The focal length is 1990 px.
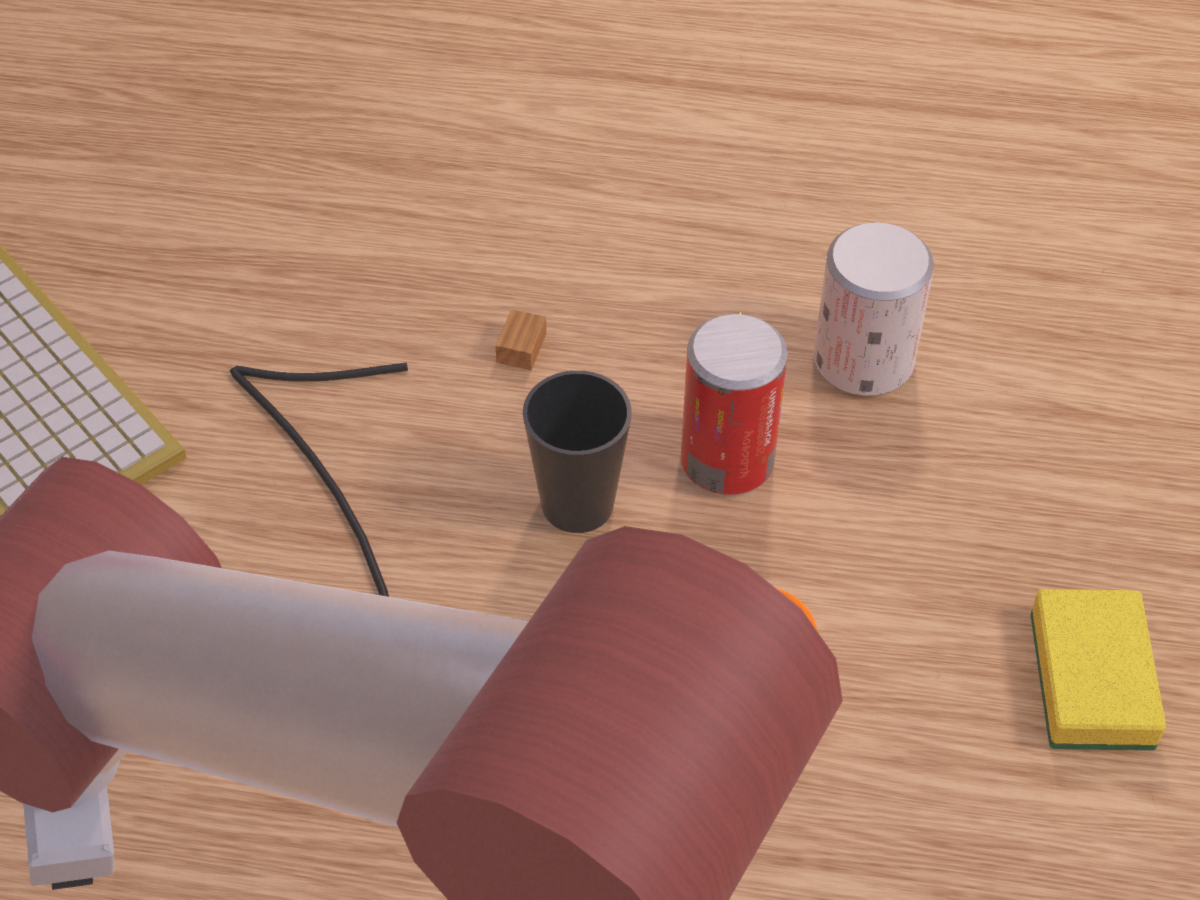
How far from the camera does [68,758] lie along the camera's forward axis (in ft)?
2.715

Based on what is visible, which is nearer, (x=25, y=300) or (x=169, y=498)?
(x=169, y=498)

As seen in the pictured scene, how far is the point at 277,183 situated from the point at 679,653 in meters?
1.025

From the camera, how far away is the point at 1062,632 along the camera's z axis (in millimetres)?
1285

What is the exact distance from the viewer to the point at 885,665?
1.302 m

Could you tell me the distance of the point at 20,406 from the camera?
1414mm

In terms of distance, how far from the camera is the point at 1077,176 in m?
1.586

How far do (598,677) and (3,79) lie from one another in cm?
120.0

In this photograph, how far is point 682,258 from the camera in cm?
152.8

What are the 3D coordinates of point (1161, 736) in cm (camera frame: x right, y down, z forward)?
(35.2, 18.0, 125.1)

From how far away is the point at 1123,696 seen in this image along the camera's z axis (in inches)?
49.42

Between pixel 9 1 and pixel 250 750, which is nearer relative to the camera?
pixel 250 750

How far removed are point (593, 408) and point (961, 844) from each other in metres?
0.372

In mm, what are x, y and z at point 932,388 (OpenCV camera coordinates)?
(242, -45, 1449)

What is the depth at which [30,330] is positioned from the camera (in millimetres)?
1460

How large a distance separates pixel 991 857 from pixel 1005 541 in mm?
240

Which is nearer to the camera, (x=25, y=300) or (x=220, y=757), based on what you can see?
(x=220, y=757)
